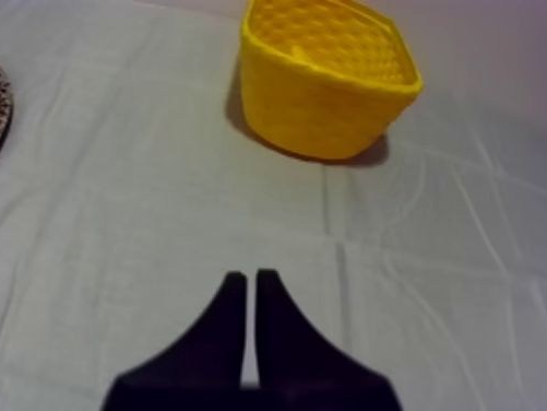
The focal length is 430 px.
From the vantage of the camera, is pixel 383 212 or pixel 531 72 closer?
pixel 383 212

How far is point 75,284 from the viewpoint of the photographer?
0.265m

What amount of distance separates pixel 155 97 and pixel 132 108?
0.031 m

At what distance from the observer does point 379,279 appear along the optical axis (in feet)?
1.114

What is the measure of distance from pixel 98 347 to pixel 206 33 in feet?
1.426

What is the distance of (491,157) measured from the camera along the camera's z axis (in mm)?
529

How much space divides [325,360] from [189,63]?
455 millimetres

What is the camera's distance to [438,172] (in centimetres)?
46.6

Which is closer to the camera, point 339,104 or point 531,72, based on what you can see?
point 339,104

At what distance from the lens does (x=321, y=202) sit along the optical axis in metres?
0.380

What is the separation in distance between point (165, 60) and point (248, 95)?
0.151 metres

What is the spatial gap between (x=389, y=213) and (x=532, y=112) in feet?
1.544

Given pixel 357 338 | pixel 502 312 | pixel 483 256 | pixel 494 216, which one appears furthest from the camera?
pixel 494 216

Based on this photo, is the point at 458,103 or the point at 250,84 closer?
the point at 250,84

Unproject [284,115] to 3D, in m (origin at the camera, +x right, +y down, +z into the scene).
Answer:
(0.010, -0.080, 0.374)

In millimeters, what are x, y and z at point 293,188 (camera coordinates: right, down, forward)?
(18, -15, 383)

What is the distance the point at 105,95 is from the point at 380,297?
0.326 meters

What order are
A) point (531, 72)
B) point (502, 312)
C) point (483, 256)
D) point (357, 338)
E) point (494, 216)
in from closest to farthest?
point (357, 338) < point (502, 312) < point (483, 256) < point (494, 216) < point (531, 72)

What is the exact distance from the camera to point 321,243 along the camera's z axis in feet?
1.143

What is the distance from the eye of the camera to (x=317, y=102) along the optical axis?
0.352m

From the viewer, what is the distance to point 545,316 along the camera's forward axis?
363 mm

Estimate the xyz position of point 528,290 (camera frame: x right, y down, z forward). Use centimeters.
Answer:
(26.8, 8.8, 38.0)

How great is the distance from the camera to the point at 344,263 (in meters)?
0.341
